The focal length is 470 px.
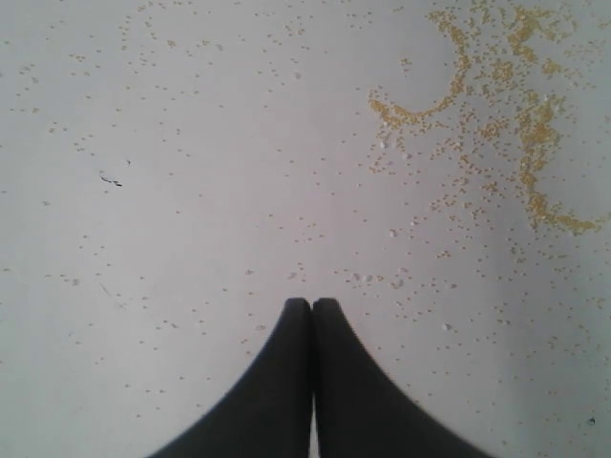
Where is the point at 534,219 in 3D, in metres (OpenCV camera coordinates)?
(0.157, 0.008, 0.324)

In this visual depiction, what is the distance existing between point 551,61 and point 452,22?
0.240ft

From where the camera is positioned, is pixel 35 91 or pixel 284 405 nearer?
pixel 284 405

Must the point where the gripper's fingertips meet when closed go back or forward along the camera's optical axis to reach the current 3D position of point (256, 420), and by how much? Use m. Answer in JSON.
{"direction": "back", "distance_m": 0.052}

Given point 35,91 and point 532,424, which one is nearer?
point 35,91

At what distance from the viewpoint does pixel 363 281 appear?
0.318 metres

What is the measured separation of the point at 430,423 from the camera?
0.068 m

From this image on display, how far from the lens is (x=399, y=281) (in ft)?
1.049

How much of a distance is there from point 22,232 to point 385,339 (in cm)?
24.7

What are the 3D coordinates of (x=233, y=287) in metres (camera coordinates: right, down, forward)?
(-0.047, 0.053, 0.312)

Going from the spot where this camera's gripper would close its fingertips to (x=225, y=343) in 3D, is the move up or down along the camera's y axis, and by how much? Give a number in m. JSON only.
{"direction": "down", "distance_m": 0.058}

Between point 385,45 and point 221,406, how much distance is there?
0.959 ft

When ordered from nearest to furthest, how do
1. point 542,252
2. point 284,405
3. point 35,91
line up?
point 284,405
point 35,91
point 542,252

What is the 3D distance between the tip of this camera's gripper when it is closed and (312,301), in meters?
0.198

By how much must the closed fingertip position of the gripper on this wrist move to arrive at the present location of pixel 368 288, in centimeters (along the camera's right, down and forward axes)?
(4.2, 2.3, 19.9)

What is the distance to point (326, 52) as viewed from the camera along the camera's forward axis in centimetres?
31.7

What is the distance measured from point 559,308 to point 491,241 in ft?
0.218

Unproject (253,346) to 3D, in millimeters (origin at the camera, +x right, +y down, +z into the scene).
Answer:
(-34, 93, 314)

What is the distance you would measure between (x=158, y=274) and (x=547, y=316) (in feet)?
0.867

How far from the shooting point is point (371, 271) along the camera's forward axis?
12.55 inches

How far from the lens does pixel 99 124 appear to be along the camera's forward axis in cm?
30.7

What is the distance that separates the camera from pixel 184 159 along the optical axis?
1.017 feet

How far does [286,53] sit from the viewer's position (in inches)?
12.40

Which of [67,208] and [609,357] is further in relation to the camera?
[609,357]

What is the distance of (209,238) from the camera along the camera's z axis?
0.311m

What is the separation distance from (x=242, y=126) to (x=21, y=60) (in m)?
0.146

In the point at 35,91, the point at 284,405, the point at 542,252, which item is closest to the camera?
the point at 284,405
